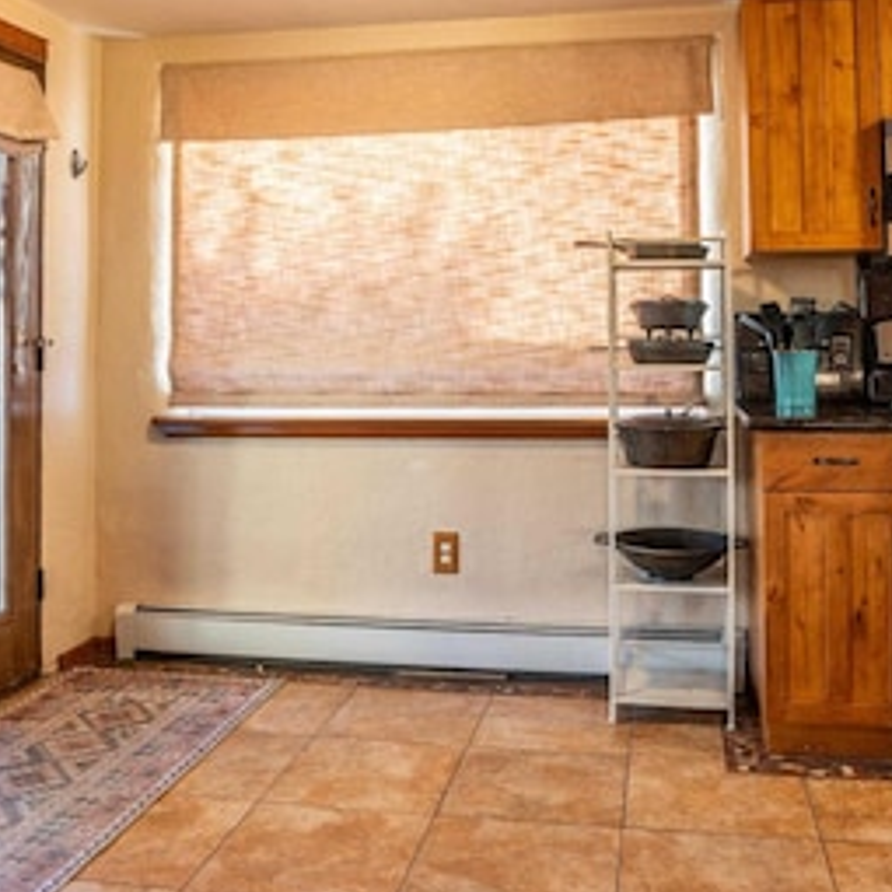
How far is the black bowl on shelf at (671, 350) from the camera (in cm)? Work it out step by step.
Edges: (627, 349), (715, 350)
Physical size: about 25.4 cm
Size in pixels = sqrt((715 - 627)^2 + (350 - 349)^2) = 88 px
Focal length: about 1030 px
Distance = focal length * physical size / size in pixels = 1030 * 25.4 / 88 = 297.3 cm
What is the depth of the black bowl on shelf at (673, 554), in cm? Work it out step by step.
Edges: (601, 541), (730, 541)
Physical size: about 37.0 cm
Size in pixels = 730 - 601 = 129 px
Distance = focal length * physical size / size in pixels = 1030 * 37.0 / 129 = 295.4 cm
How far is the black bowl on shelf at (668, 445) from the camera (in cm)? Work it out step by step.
Edges: (616, 437), (719, 441)
Physical size: about 29.5 cm
Size in pixels = sqrt((719 - 616)^2 + (441 - 437)^2) = 103 px
Distance = focal length * physical size / size in pixels = 1030 * 29.5 / 103 = 295.0 cm
